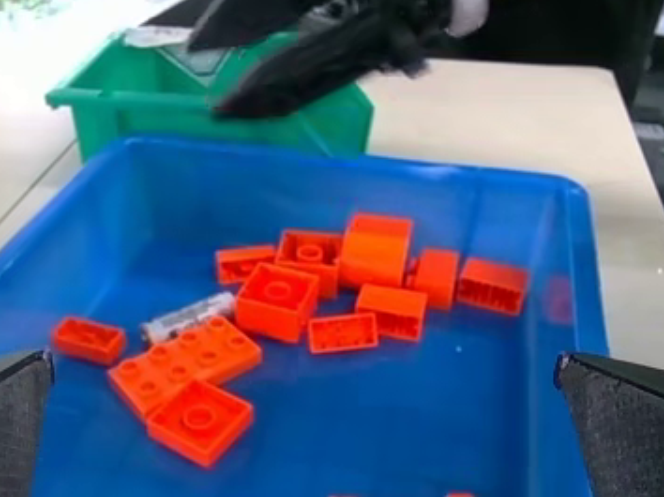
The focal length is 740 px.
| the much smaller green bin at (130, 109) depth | 15.9 in. |
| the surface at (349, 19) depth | 12.0 in. |
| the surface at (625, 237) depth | 16.1 in. |
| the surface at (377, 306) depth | 13.3 in. |
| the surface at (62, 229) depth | 12.7 in. |
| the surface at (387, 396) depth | 12.0 in. |
